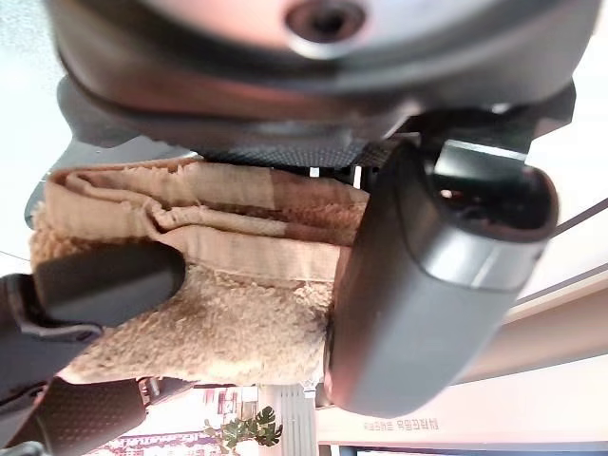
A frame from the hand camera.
Operator: How far into the scene is point (x=209, y=281), counting from the camera in cm?
Robot: It's about 10.4 centimetres away.
Operator: I need to know which of point (x=482, y=335) and point (x=196, y=201) is farther from the camera.
Robot: Point (x=196, y=201) is the farther one.
Operator: How far back from the lens is point (x=394, y=286) in cm?
Robot: Depth: 6.5 centimetres.
Operator: Find the distance between point (x=61, y=250) and the camera. Give it in cm.
Robot: About 9.2 centimetres.
Operator: whether point (x=448, y=313) is farther from the viewer than point (x=315, y=346)
True or false?
Robot: false
Operator: How much is the distance from point (x=209, y=281) to point (x=482, y=335) in cm?
Robot: It's about 8.6 centimetres.
